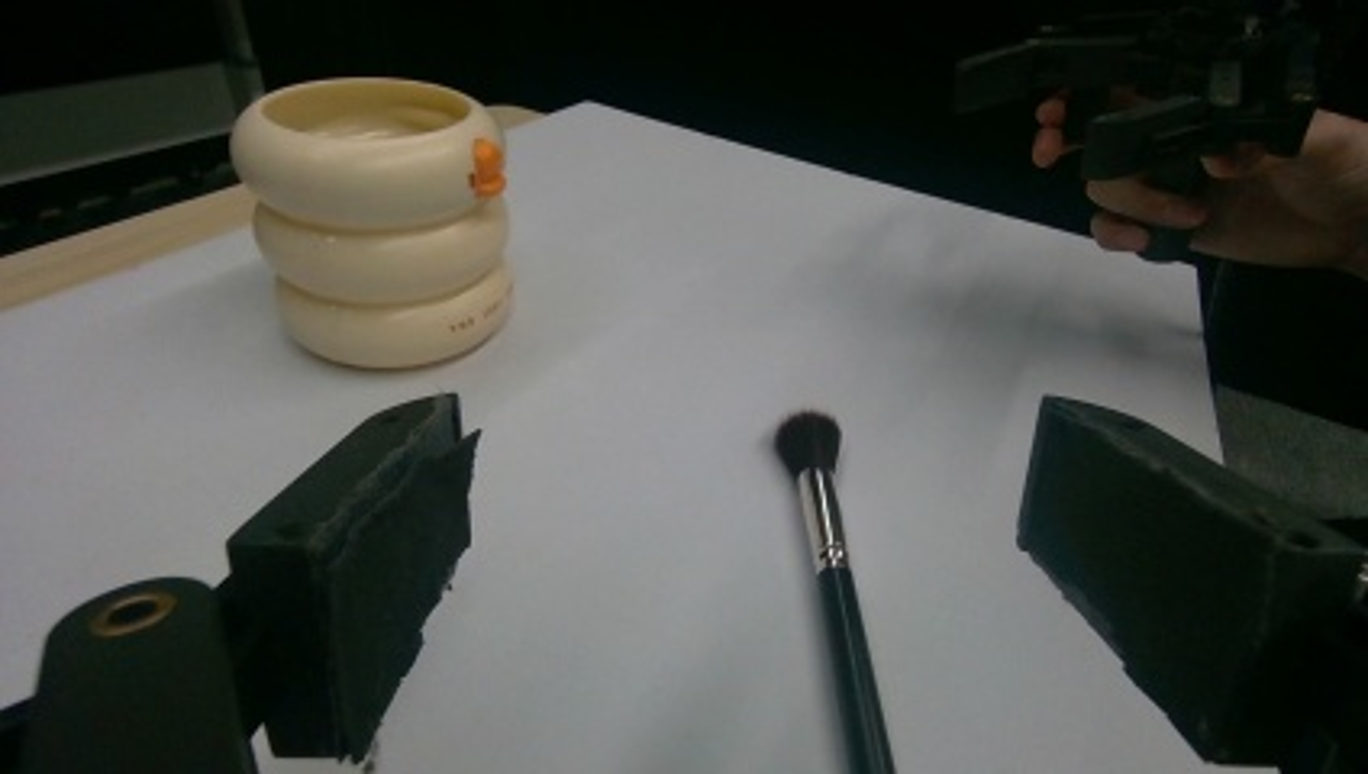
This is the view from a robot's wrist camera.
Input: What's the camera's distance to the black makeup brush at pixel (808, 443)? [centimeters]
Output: About 27.4 cm from the camera.
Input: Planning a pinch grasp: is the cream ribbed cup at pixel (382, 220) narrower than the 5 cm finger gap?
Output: nope
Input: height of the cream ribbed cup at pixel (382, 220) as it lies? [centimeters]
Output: Its top is 10.0 cm up.
